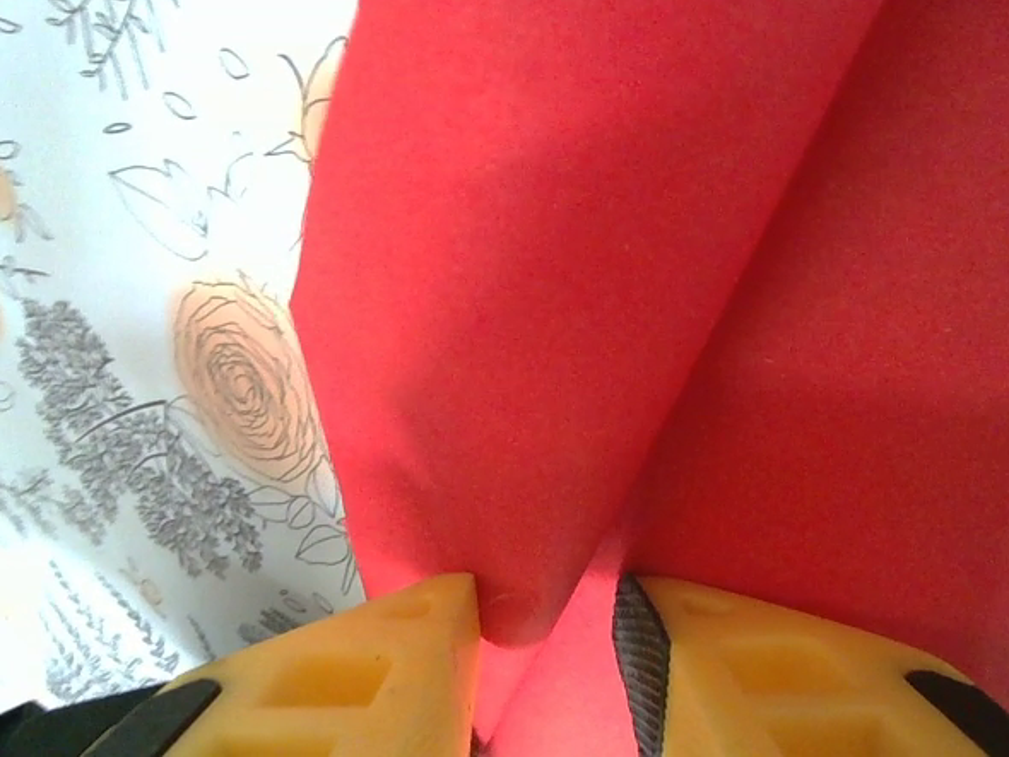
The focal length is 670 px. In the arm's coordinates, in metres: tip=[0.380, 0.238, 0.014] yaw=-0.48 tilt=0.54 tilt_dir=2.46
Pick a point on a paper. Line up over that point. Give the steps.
Paper: at (548, 281)
Where the gripper would land: (560, 600)
Error right in the image ≈ 0.003 m
Error up in the image ≈ 0.047 m
Image right, in the arm's axes = (cos(yaw), sin(yaw)) = (cos(-0.48), sin(-0.48)) = (0.887, -0.462)
Image up, in the arm's axes = (-sin(yaw), cos(yaw)) = (0.462, 0.887)
Move = error right · image right + error up · image up = 0.003 · (0.887, -0.462) + 0.047 · (0.462, 0.887) = (0.024, 0.040) m
Goal = tip + move = (0.380, 0.238) + (0.024, 0.040) = (0.404, 0.278) m
Distance to move = √(0.024² + 0.040²) = 0.047 m
Lined up already (within 0.02 m)? 0.047 ≥ 0.02, so no
